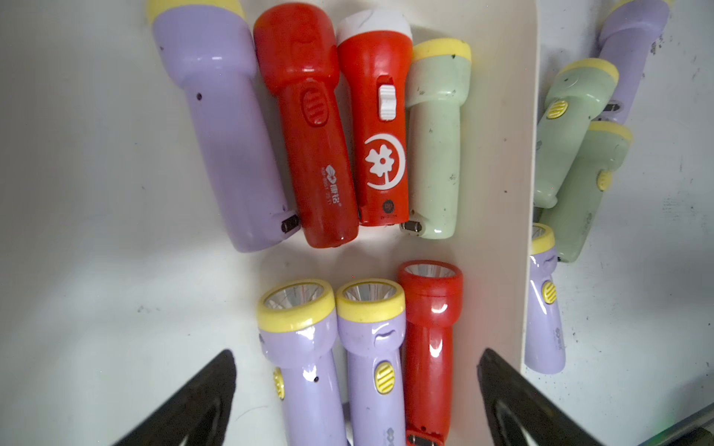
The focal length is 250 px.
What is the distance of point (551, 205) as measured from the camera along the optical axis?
0.216 meters

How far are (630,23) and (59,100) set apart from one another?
0.444m

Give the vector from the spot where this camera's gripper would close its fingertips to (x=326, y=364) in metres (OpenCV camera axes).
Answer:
(-0.017, 0.028, 0.048)

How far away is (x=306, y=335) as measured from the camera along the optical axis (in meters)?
0.133

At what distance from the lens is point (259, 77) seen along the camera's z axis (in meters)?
0.144

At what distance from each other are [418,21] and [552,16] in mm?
171

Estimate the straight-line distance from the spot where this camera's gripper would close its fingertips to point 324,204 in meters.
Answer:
0.076

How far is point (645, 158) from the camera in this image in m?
0.303

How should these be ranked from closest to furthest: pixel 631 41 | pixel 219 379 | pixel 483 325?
1. pixel 219 379
2. pixel 483 325
3. pixel 631 41

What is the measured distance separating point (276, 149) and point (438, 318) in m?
0.143

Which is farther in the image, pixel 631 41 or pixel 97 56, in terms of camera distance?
pixel 631 41

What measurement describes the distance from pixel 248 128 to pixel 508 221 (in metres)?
0.154

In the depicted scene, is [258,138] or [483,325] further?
[483,325]

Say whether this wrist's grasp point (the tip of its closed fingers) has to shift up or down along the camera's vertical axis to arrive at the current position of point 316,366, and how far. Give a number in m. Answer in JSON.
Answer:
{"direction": "down", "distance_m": 0.027}

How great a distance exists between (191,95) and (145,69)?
0.050 meters

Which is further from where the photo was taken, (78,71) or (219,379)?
(78,71)

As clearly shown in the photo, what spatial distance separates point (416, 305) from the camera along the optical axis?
164 millimetres

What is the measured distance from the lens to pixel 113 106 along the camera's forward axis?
13.8 cm

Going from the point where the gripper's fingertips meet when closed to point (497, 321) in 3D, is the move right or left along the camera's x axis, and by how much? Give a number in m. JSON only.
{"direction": "right", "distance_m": 0.086}

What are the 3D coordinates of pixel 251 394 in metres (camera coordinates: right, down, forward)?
(-0.069, 0.110, 0.166)

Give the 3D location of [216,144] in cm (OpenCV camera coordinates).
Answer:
(-6.9, -3.4, 12.5)

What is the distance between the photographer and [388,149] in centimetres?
15.3

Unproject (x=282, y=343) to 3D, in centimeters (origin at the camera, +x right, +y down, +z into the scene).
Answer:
(-3.8, 6.2, 13.1)

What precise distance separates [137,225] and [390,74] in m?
0.167

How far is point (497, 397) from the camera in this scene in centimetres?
8.3

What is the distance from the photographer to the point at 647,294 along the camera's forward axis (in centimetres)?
31.4

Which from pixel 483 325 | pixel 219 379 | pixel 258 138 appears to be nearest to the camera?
pixel 219 379
